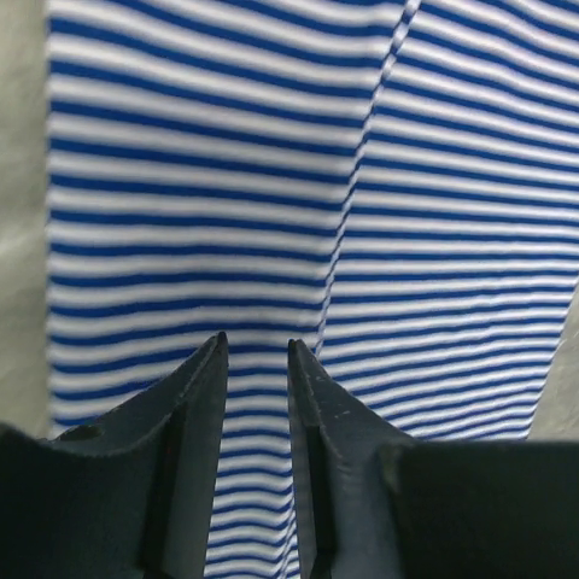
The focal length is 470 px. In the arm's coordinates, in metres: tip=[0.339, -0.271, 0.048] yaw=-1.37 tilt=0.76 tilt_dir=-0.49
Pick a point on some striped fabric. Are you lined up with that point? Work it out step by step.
Striped fabric: pixel (369, 180)
Going straight down, the gripper lands at: (214, 315)
Error right in the image ≈ 0.067 m
Error up in the image ≈ 0.047 m
Image right, in the arm's axes = (cos(yaw), sin(yaw)) = (cos(-1.37), sin(-1.37)) = (0.199, -0.980)
Image up, in the arm's axes = (-sin(yaw), cos(yaw)) = (0.980, 0.199)
Move = error right · image right + error up · image up = 0.067 · (0.199, -0.980) + 0.047 · (0.980, 0.199) = (0.059, -0.056) m
New position = tip + move = (0.339, -0.271) + (0.059, -0.056) = (0.398, -0.327) m
Distance to move = √(0.059² + (-0.056)²) = 0.081 m
Lined up (within 0.02 m)? 0.081 ≥ 0.02, so no
